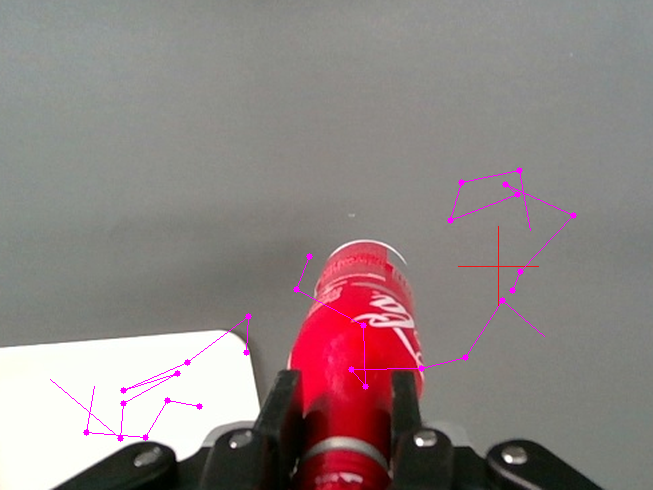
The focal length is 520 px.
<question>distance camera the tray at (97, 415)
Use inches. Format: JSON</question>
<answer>{"estimate_in": 25.8}</answer>
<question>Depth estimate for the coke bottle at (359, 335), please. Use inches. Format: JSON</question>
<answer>{"estimate_in": 6.4}</answer>
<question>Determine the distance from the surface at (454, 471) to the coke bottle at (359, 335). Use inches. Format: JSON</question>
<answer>{"estimate_in": 2.6}</answer>
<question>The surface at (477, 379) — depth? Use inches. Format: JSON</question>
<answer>{"estimate_in": 24.3}</answer>
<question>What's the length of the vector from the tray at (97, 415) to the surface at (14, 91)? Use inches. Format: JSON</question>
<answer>{"estimate_in": 15.0}</answer>
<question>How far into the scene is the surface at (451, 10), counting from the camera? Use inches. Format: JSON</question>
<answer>{"estimate_in": 19.0}</answer>
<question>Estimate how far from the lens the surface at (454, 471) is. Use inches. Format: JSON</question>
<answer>{"estimate_in": 4.0}</answer>
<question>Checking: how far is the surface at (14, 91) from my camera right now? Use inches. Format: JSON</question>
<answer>{"estimate_in": 21.1}</answer>
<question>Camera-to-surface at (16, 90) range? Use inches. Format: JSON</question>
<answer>{"estimate_in": 21.1}</answer>
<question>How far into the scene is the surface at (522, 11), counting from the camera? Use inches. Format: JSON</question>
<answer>{"estimate_in": 18.9}</answer>
